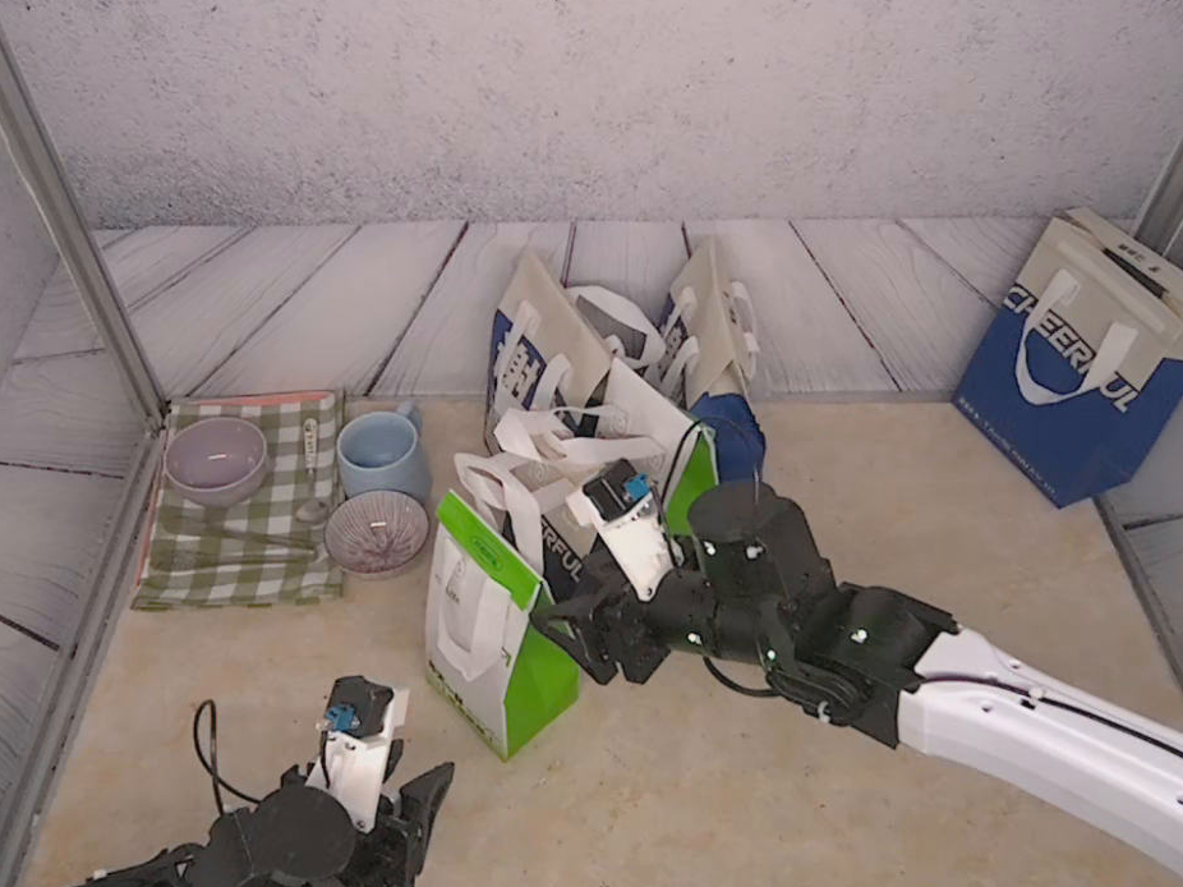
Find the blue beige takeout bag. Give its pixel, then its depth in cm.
(1098, 332), 99.6 cm
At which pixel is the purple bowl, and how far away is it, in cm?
(216, 463), 113.0 cm
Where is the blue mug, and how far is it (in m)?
(378, 449), 1.124 m
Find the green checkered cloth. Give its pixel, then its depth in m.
(272, 543), 1.090 m
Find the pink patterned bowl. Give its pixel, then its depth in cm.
(381, 531), 108.5 cm
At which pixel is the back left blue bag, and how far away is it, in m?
(543, 352), 1.020 m
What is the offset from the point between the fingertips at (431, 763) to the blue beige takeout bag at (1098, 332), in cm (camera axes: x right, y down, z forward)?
65.1, -35.8, 28.6
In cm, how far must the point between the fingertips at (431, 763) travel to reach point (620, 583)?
20.0
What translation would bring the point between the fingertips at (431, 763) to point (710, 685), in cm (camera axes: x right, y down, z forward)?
20.3, -6.1, -1.7
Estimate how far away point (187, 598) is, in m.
1.022
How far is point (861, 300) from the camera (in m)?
1.168
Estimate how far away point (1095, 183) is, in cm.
104.4
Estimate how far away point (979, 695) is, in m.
0.515
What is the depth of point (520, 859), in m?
0.870
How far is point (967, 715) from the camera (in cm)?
51.3
